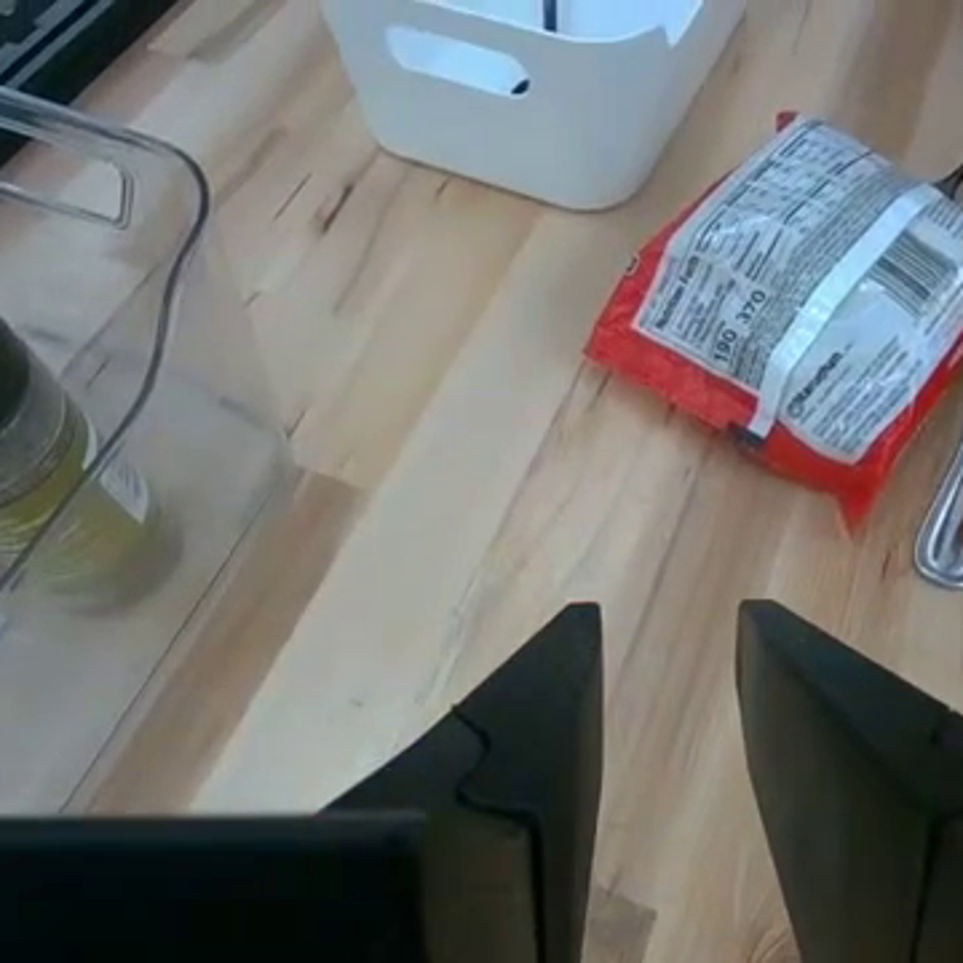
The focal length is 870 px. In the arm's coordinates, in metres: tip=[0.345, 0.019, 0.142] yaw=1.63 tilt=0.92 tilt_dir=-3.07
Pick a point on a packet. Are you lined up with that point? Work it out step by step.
Packet: at (801, 308)
Where the gripper would land if lowered straight down: (646, 860)
Offset right in the image ≈ 0.051 m
Offset up in the image ≈ 0.154 m
Image right, in the arm's axes = (cos(yaw), sin(yaw)) = (cos(1.63), sin(1.63)) = (-0.059, 0.998)
Image up, in the arm's axes = (-sin(yaw), cos(yaw)) = (-0.998, -0.059)
Move = offset right × image right + offset up × image up = 0.051 × (-0.059, 0.998) + 0.154 × (-0.998, -0.059) = (-0.157, 0.042) m
Target = tip + move = (0.345, 0.019) + (-0.157, 0.042) = (0.188, 0.061) m
Length of the move = √((-0.157)² + 0.042²) = 0.163 m
Lined up (within 0.02 m)? 0.163 ≥ 0.02, so no
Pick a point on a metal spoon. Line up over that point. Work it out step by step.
Metal spoon: at (950, 536)
Where the gripper would land if lowered straight down: (646, 860)
Offset right in the image ≈ 0.101 m
Offset up in the image ≈ 0.097 m
Image right, in the arm's axes = (cos(yaw), sin(yaw)) = (cos(1.63), sin(1.63)) = (-0.059, 0.998)
Image up, in the arm's axes = (-sin(yaw), cos(yaw)) = (-0.998, -0.059)
Move = offset right × image right + offset up × image up = 0.101 × (-0.059, 0.998) + 0.097 × (-0.998, -0.059) = (-0.103, 0.095) m
Target = tip + move = (0.345, 0.019) + (-0.103, 0.095) = (0.242, 0.114) m
Length of the move = √((-0.103)² + 0.095²) = 0.140 m
Lined up already (within 0.02 m)? 0.140 ≥ 0.02, so no
